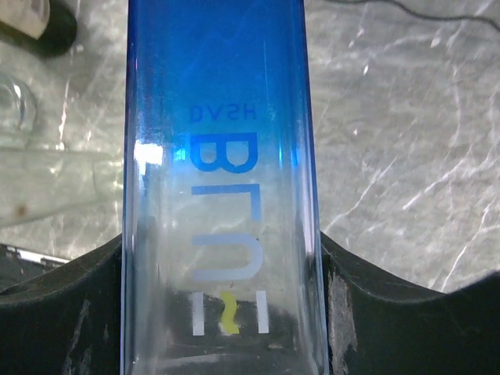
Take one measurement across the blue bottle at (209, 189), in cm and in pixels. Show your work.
Real span ≈ 5.7 cm
Opposite edges: (125, 189), (315, 189)
Apparent span = 315 - 125 = 190 px
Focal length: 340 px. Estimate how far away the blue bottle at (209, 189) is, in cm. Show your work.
Distance = focal length · real span / apparent span = 340 · 5.7 / 190 = 10.2 cm
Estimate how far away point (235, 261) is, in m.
0.097
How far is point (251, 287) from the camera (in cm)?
9.6
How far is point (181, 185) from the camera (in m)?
0.101
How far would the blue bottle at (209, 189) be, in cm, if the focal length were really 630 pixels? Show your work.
Distance = focal length · real span / apparent span = 630 · 5.7 / 190 = 18.9 cm
